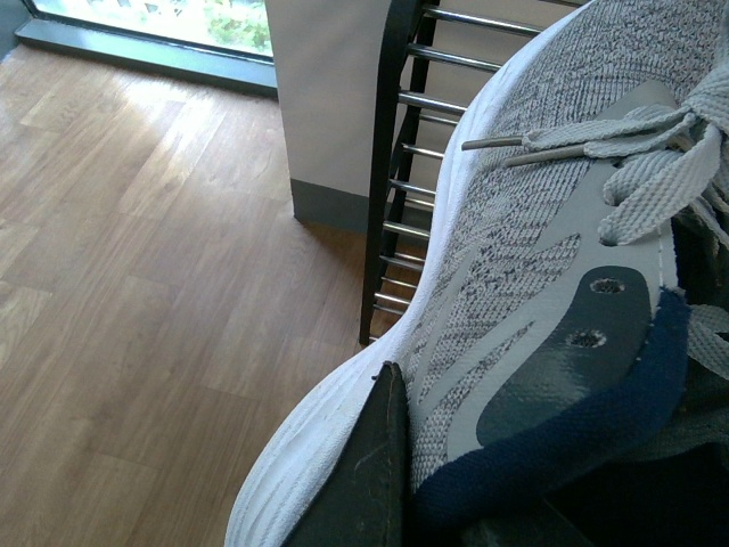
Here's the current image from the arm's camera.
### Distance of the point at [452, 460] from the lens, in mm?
~65 millimetres

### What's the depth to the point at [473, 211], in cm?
~11.4 centimetres

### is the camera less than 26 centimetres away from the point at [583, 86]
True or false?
True

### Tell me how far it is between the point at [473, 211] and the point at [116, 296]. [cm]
~77.8 centimetres

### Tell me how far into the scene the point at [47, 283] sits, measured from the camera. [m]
~0.764 metres

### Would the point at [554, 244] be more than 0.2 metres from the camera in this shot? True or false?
False

